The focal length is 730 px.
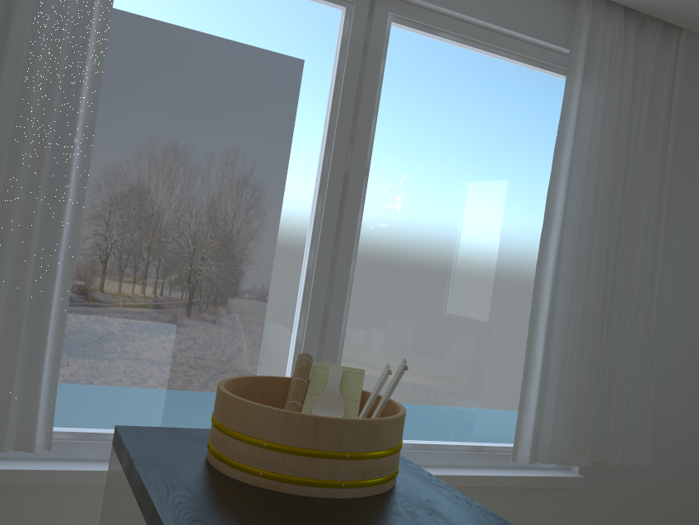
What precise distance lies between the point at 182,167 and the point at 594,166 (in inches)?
71.9

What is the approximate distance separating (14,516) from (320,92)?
1.86 metres

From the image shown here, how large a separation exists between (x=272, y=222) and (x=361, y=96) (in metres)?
0.63

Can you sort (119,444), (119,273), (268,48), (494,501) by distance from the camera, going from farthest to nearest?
(494,501)
(268,48)
(119,273)
(119,444)

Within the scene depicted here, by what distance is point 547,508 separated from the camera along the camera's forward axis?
11.1 feet

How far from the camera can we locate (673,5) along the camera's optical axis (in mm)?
3196

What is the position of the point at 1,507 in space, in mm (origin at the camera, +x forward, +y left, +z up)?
(2409, 1132, -793)

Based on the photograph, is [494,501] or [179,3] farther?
[494,501]

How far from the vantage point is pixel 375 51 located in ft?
9.63

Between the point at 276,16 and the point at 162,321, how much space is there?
1.24 m

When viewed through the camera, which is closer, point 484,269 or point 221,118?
point 221,118

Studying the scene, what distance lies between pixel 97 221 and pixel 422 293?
1.36 meters

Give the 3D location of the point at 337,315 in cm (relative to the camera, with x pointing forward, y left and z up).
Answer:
(294, 5, -21)

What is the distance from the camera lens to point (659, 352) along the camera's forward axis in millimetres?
3624

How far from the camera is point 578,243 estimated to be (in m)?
3.24

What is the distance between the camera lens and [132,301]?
8.63ft

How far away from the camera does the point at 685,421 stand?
12.2 feet

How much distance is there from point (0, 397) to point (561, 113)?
2.50 meters

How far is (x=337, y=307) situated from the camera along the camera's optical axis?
2937 millimetres

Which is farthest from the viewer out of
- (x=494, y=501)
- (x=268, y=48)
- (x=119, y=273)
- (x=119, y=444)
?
(x=494, y=501)

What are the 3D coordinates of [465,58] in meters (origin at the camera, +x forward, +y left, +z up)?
(3.16, -0.51, 0.90)

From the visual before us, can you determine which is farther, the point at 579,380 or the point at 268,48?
the point at 579,380

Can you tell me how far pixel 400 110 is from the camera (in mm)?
3039
